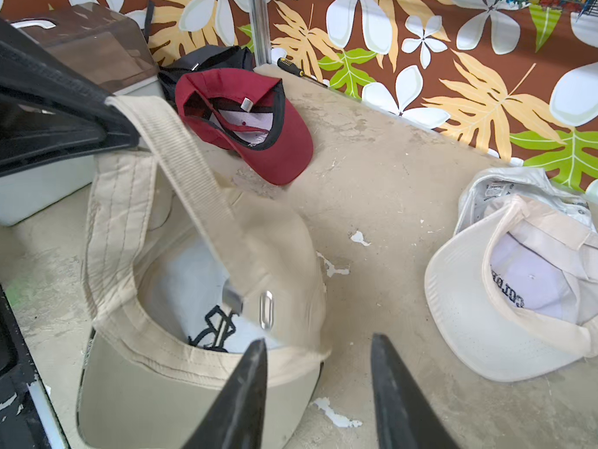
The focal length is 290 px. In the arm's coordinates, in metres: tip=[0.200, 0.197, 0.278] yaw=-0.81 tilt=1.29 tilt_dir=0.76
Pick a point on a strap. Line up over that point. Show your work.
Strap: at (191, 181)
Where the gripper would land: below the image
Gap right in the image ≈ -0.054 m
Gap up in the image ≈ 0.057 m
Image right, in the arm's axes = (cos(yaw), sin(yaw)) = (cos(-0.81), sin(-0.81)) = (0.689, -0.724)
Image up, in the arm's axes = (-sin(yaw), cos(yaw)) = (0.724, 0.689)
Move = gap right × image right + gap up × image up = -0.054 × (0.689, -0.724) + 0.057 × (0.724, 0.689) = (0.004, 0.078) m
Target = tip + move = (0.200, 0.197) + (0.004, 0.078) = (0.204, 0.275) m
Distance to move = √(0.004² + 0.078²) = 0.078 m
Already lined up (within 0.02 m)? 0.078 ≥ 0.02, so no
